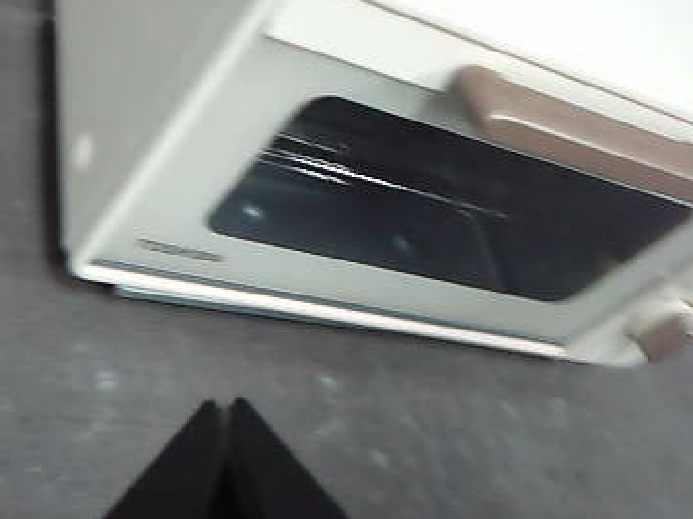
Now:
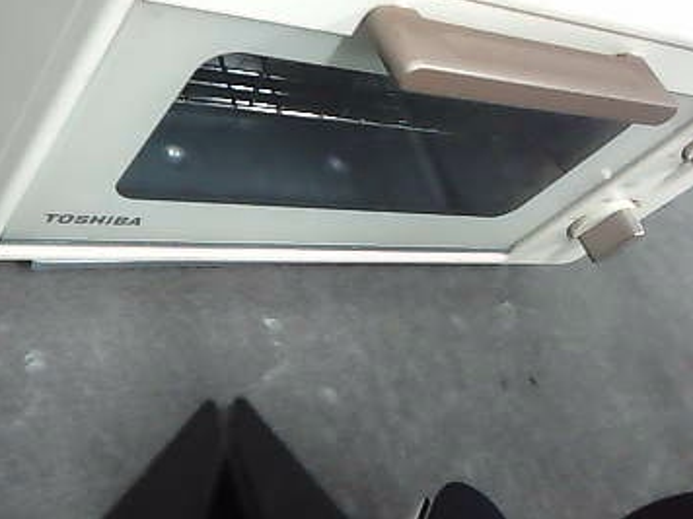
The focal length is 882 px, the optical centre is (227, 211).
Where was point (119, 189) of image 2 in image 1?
[207, 223]
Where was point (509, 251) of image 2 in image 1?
[564, 345]
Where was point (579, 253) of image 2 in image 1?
[633, 357]
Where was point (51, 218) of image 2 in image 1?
[142, 244]
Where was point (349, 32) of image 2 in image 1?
[437, 87]
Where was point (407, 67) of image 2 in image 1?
[491, 114]
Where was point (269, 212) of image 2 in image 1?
[340, 267]
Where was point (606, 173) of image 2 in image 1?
[664, 273]
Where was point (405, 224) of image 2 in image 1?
[467, 300]
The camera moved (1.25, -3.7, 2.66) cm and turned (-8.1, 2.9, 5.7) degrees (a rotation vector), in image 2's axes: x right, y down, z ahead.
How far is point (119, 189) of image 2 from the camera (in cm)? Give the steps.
Same point in image 1: (207, 223)
Lens distortion: small
Without the rotation = (207, 223) rotated by (8.1, -2.9, -5.7) degrees = (157, 102)
Parallax in y = 102 - 189 = -87 px
Pixels from centre = 102 - 211 = -109 px
Depth = (focal length * move down - pixels from centre * move ahead) / parallax = (882 * (-3.7) - (-109) * 2.66) / (-87) = (-3263.4 - (-289.94)) / (-87) = -2973.46 / (-87) = 34.2 cm
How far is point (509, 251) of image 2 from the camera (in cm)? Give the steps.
Same point in image 1: (564, 345)
Lens distortion: small
Without the rotation = (564, 345) rotated by (8.1, -2.9, -5.7) degrees = (516, 187)
Parallax in y = 187 - 251 = -64 px
Pixels from centre = 187 - 211 = -24 px
Depth = (focal length * move down - pixels from centre * move ahead) / parallax = (882 * (-3.7) - (-24) * 2.66) / (-64) = (-3263.4 - (-63.84)) / (-64) = -3199.56 / (-64) = 50.0 cm
